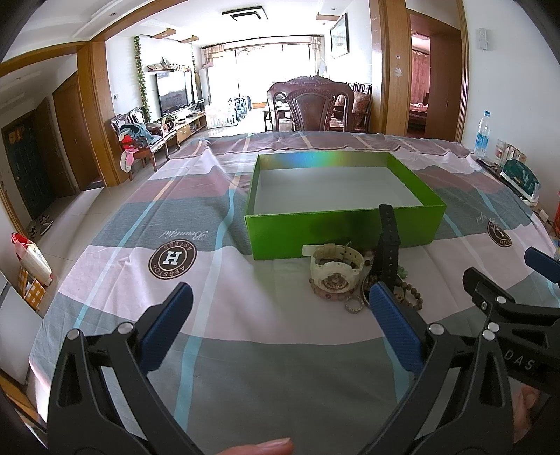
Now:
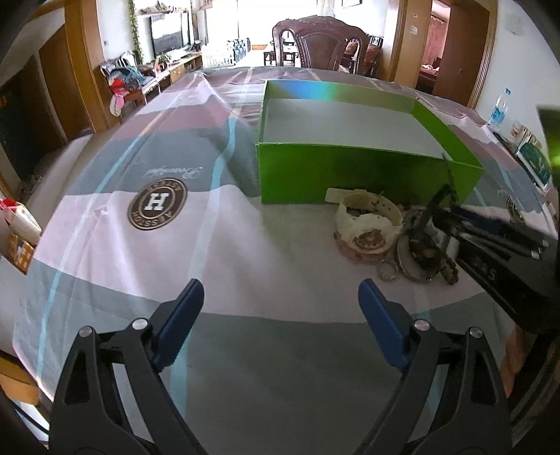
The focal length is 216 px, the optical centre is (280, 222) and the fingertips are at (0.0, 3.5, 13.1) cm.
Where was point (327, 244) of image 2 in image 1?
[304, 288]
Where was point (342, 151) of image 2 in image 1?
[315, 216]
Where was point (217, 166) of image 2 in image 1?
[220, 231]
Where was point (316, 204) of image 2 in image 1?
[296, 258]
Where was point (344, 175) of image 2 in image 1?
[318, 233]
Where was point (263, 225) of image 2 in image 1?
[255, 276]
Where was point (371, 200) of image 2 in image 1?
[339, 251]
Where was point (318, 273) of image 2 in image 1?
[296, 309]
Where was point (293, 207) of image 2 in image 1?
[278, 261]
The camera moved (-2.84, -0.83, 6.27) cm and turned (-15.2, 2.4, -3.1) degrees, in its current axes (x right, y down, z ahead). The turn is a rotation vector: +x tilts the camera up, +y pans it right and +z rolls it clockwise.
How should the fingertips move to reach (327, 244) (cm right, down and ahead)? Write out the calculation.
In image 1: (304, 288)
Lens distortion: small
Corrected for the turn = (304, 288) rotated by (15.2, -2.4, 3.1) degrees = (292, 230)
Shift in x = 292 - 327 = -35 px
Pixels from centre = 292 - 280 = 12 px
Depth = (focal length · move right - pixels from centre · move ahead) / shift = (216 · (-2.84) - 12 · 6.27) / (-35) = (-613.44 - 75.24) / (-35) = -688.68 / (-35) = 19.7 cm
Right of the camera = (x - centre x) · depth / focal length = (327 - 280) · 19.7 / 216 = 4.3 cm
Down from the camera = (y - centre y) · depth / focal length = (244 - 222) · 19.7 / 216 = 2.0 cm
From the fingertips = (right, down, depth) - fingertips = (4.3, 2.0, 19.7) - (0.0, 3.5, 13.1) = (4.3, -1.5, 6.6) cm
Between the fingers? no
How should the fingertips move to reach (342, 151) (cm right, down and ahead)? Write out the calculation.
In image 1: (315, 216)
Lens distortion: too large to triangulate
Depth ≈ 16.7 cm
Right of the camera ≈ 5.2 cm
Down from the camera ≈ -5.9 cm
From the fingertips = (right, down, depth) - fingertips = (5.2, -5.9, 16.7) - (0.0, 3.5, 13.1) = (5.2, -9.4, 3.6) cm
Between the fingers? no
